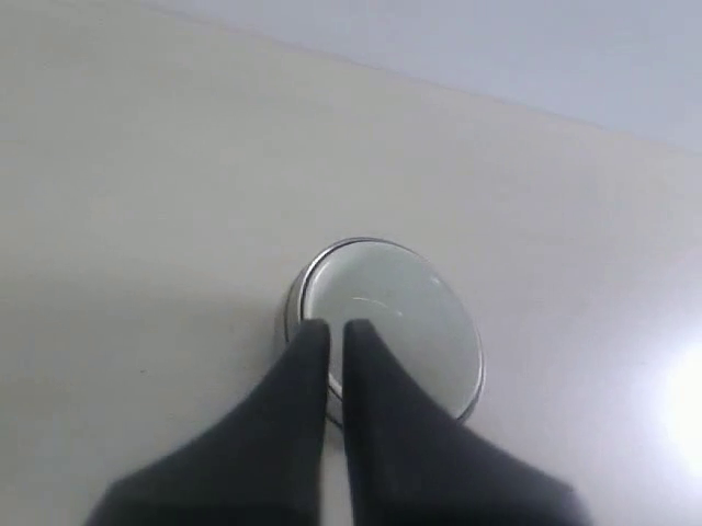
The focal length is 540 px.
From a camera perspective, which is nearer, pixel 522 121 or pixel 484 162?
pixel 484 162

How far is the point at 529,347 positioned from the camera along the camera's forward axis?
0.510m

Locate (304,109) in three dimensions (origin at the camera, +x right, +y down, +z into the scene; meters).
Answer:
(-0.047, -0.136, 0.565)

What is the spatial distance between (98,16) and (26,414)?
366 mm

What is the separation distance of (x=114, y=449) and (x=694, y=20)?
0.771m

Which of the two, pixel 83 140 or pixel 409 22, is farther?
pixel 409 22

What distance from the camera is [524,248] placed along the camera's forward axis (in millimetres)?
603

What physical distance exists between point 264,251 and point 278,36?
0.935 feet

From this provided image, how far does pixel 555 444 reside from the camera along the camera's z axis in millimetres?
456

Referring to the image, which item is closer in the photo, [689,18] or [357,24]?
[357,24]

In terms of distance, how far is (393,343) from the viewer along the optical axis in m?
0.399

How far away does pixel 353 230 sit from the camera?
1.619 feet

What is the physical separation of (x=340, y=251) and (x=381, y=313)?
0.070 meters

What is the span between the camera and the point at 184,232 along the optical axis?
40.7 centimetres

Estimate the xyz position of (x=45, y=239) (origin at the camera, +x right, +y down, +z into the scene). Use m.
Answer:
(-0.198, 0.001, 0.355)

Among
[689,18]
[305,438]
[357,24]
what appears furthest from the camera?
[689,18]

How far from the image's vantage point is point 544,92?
73.9 centimetres

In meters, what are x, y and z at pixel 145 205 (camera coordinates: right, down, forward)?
(-0.152, -0.025, 0.406)

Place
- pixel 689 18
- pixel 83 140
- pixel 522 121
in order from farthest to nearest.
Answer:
pixel 522 121 > pixel 689 18 > pixel 83 140

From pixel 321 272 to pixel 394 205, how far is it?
21.4 centimetres

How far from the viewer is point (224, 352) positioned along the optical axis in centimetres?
36.6

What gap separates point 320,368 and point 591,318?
1.846 feet

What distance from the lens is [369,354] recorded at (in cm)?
9.5
